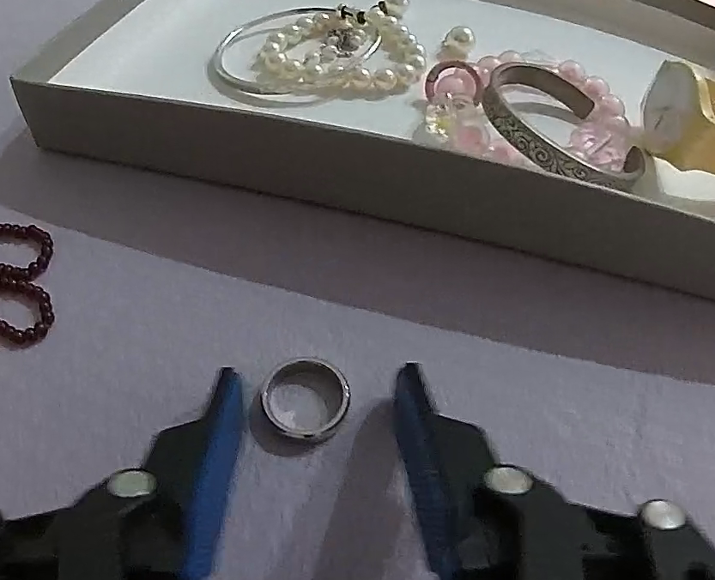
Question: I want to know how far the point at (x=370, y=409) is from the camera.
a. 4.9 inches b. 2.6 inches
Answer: a

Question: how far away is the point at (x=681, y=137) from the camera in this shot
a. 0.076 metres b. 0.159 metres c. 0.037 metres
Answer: b

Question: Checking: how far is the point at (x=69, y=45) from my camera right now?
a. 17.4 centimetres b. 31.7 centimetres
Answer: a

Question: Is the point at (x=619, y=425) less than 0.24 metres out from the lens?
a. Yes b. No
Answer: a

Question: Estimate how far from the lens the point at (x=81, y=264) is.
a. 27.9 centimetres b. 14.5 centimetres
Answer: b

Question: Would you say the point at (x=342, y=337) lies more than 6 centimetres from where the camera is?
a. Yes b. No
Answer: a

